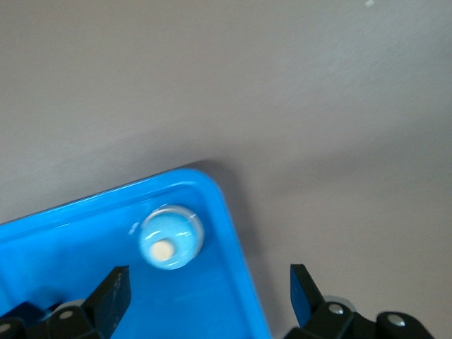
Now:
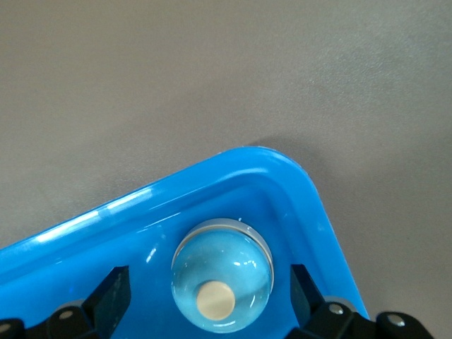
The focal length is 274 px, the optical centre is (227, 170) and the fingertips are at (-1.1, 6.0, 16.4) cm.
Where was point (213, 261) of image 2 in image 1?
[164, 231]
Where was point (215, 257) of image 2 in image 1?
[165, 228]
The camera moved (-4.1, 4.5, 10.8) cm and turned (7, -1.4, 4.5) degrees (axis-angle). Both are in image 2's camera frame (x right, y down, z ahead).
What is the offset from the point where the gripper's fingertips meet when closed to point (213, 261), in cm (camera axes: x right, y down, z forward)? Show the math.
Match in image 1: (164, 231)
Lens distortion: small
Without the rotation = (164, 231) rotated by (-7, 1.4, -4.5) degrees = (175, 272)
Parallax in x = 175 - 213 = -38 px
Pixels from centre = 175 - 227 = -52 px
Depth = (focal length × move right - pixels from centre × move ahead) / parallax = (274 × (-4.1) - (-52) × 10.8) / (-38) = (-1123.4 - (-561.6)) / (-38) = -561.8 / (-38) = 14.8 cm
Right of the camera = (x - centre x) × depth / focal length = (213 - 227) × 14.8 / 274 = -0.8 cm
Down from the camera = (y - centre y) × depth / focal length = (261 - 170) × 14.8 / 274 = 4.9 cm
Offset = (right, down, depth) - fingertips = (-0.8, 4.9, 14.8) - (-1.1, 6.0, 16.4) = (0.3, -1.1, -1.6) cm
Between the fingers? maybe
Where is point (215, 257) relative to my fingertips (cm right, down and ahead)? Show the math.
Match in image 1: (165, 228)
Lens distortion: small
Without the rotation = (165, 228) rotated by (-7, 1.4, -4.5) degrees = (176, 268)
Parallax in x = 176 - 215 = -39 px
Pixels from centre = 176 - 227 = -51 px
Depth = (focal length × move right - pixels from centre × move ahead) / parallax = (274 × (-4.1) - (-51) × 10.8) / (-39) = (-1123.4 - (-550.8)) / (-39) = -572.6 / (-39) = 14.7 cm
Right of the camera = (x - centre x) × depth / focal length = (215 - 227) × 14.7 / 274 = -0.6 cm
Down from the camera = (y - centre y) × depth / focal length = (257 - 170) × 14.7 / 274 = 4.7 cm
Offset = (right, down, depth) - fingertips = (-0.6, 4.7, 14.7) - (-1.1, 6.0, 16.4) = (0.5, -1.3, -1.7) cm
Between the fingers? maybe
